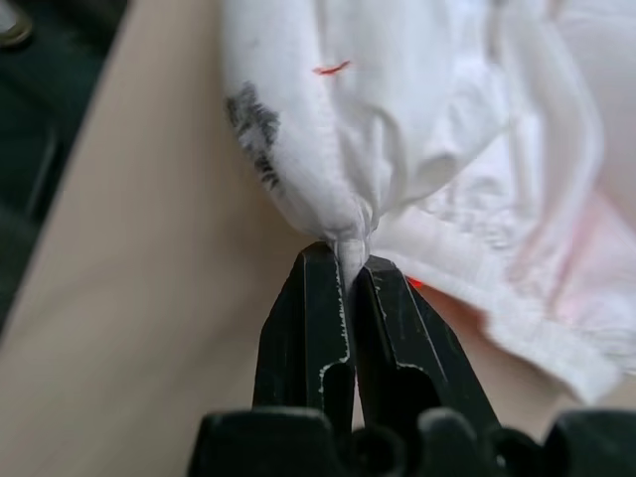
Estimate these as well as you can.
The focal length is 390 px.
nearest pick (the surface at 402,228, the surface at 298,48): The surface at 298,48.
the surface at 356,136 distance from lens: 8.6 centimeters.
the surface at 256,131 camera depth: 8.0 centimeters.
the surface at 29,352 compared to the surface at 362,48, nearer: The surface at 362,48.
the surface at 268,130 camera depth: 7.9 centimeters.
